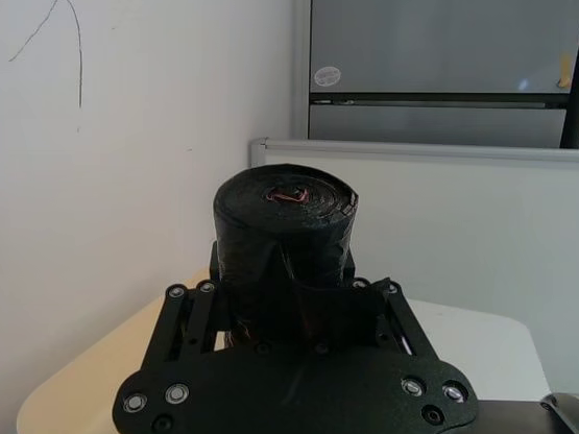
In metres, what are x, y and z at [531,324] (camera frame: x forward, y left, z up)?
(0.769, -0.447, -0.200)

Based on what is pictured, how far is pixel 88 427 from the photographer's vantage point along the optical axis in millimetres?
342

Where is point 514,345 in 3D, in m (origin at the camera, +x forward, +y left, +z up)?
(0.618, -0.335, -0.192)

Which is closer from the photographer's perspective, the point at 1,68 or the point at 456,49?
the point at 1,68

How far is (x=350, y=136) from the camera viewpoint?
1111 millimetres

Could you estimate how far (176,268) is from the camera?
2.127 feet

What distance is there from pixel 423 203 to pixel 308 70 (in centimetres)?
49.7

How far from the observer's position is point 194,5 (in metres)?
0.622

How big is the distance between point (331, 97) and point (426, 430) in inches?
41.85

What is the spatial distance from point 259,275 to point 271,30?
0.881m

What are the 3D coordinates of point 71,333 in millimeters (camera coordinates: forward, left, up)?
(458, 249, -133)

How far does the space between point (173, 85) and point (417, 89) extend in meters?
0.676

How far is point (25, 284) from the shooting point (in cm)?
39.7

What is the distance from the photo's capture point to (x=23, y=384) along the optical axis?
40.5 centimetres

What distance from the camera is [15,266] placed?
15.14 inches

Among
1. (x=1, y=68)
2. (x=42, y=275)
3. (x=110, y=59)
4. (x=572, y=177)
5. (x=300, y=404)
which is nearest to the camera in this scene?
(x=300, y=404)

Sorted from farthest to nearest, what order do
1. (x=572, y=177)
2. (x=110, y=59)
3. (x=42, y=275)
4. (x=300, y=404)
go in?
(x=572, y=177) → (x=110, y=59) → (x=42, y=275) → (x=300, y=404)

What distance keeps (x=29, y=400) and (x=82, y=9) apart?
1.269 feet

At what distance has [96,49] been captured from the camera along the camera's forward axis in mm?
452

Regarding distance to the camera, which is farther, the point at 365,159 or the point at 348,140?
the point at 348,140

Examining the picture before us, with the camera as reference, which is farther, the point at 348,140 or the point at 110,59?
the point at 348,140

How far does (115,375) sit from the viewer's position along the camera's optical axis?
40.6 cm

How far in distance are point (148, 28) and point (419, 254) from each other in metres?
0.605
